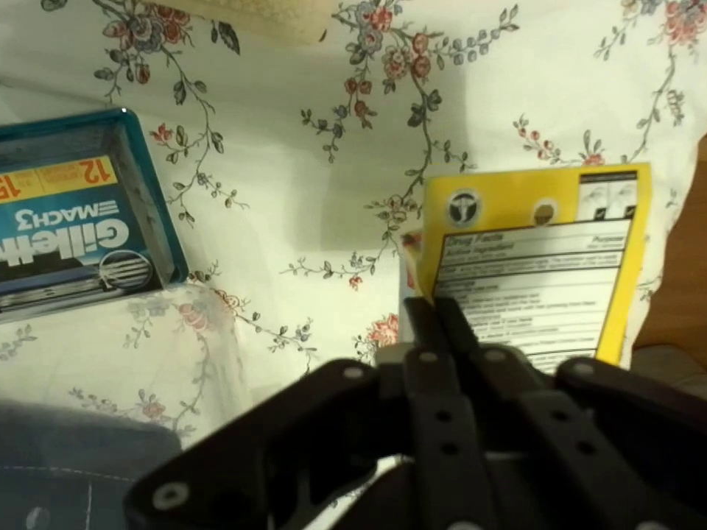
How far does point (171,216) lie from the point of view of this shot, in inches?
~11.5 inches
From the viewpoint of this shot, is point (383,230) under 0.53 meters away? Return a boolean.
True
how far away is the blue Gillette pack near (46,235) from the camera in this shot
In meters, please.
~0.249 meters
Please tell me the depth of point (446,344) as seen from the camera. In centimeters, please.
~13.8 centimeters
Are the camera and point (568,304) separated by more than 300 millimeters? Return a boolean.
False
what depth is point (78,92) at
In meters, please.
~0.250 meters
